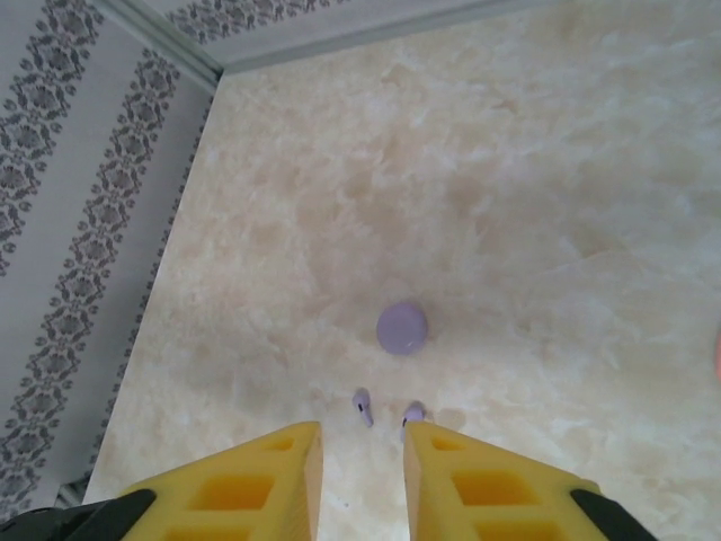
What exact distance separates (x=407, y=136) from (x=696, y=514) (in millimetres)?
412

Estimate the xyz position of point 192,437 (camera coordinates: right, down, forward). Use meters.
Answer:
(-0.213, 0.205, 0.557)

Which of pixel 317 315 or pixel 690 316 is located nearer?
pixel 690 316

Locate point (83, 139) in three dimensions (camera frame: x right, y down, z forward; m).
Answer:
(-0.413, -0.203, 0.654)

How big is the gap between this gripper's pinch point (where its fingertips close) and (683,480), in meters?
0.31

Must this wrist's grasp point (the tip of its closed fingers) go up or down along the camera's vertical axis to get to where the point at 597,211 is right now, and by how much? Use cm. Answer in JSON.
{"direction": "up", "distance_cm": 8.9}

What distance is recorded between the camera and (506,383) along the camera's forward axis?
1.217 feet

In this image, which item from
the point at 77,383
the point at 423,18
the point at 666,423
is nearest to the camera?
the point at 666,423

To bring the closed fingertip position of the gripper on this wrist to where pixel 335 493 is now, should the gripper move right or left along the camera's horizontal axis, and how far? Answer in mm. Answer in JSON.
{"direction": "left", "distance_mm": 26}

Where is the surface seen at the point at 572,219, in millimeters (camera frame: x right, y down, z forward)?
(181, -48, 377)

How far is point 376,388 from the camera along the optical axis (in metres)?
0.44

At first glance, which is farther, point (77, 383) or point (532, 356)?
point (77, 383)

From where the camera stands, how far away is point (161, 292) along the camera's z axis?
676 mm

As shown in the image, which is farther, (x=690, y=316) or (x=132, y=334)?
(x=132, y=334)

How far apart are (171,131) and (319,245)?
0.42m

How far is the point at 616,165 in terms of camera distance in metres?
0.37

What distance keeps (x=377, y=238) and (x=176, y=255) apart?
36.3cm

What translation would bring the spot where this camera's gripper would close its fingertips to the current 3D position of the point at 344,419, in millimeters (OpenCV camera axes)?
(-17, 110, 352)

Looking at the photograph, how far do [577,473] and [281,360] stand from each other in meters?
0.32

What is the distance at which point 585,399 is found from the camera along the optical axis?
33.7cm

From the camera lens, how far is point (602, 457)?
1.053 feet

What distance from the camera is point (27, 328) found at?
623mm

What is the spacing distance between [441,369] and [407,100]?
0.31m

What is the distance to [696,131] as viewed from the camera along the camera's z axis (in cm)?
34.3

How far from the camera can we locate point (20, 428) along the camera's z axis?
63.0cm

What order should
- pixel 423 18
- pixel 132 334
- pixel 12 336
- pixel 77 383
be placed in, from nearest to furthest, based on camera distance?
pixel 423 18
pixel 12 336
pixel 77 383
pixel 132 334

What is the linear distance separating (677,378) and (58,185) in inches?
30.08
